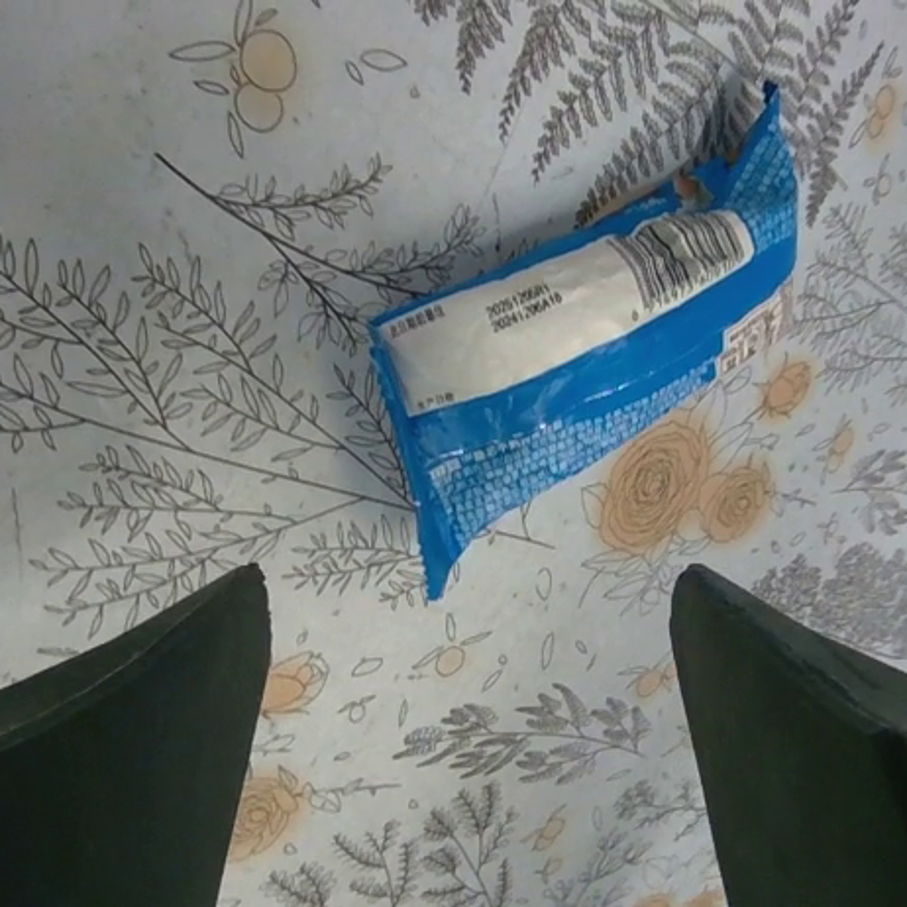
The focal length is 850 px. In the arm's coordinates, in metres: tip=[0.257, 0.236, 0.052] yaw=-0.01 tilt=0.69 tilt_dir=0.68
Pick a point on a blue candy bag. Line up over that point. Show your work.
Blue candy bag: pixel (536, 362)
Going straight down, the gripper lands at: (346, 478)
Offset right in the picture ~ 0.034 m
Offset up in the picture ~ 0.027 m
Picture right, in the arm's axes = (cos(yaw), sin(yaw)) = (cos(-0.01), sin(-0.01)) = (1.000, -0.010)
Picture up, in the arm's axes = (-sin(yaw), cos(yaw)) = (0.010, 1.000)
Move = offset right * picture right + offset up * picture up = 0.034 * (1.000, -0.010) + 0.027 * (0.010, 1.000) = (0.034, 0.027) m
Goal = tip + move = (0.257, 0.236) + (0.034, 0.027) = (0.291, 0.263) m
Length of the move = sqrt(0.034**2 + 0.027**2) = 0.043 m
Lined up to begin with (within 0.02 m)? 0.043 >= 0.02, so no
